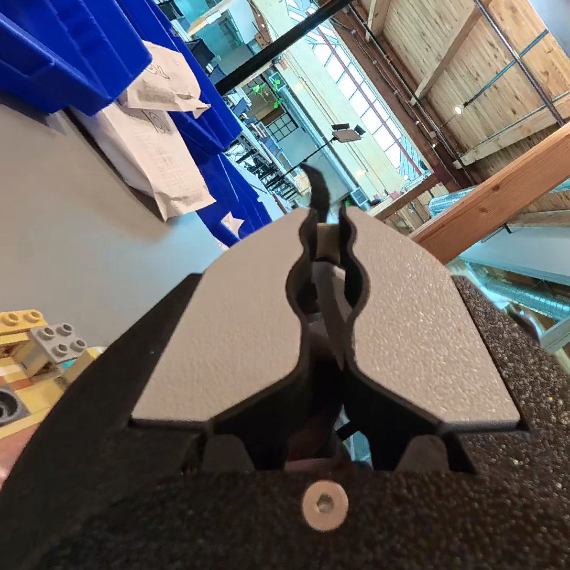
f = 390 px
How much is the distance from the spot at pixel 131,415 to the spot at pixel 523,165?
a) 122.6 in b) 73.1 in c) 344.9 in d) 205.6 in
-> b)
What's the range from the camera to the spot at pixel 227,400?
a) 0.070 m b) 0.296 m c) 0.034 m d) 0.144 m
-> a)
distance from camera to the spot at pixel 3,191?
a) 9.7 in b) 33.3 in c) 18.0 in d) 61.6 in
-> a)
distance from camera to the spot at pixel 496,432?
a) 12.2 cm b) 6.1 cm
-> b)
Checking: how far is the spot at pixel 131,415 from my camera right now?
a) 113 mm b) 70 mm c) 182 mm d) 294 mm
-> b)
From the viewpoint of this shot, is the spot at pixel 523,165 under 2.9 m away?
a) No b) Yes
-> b)
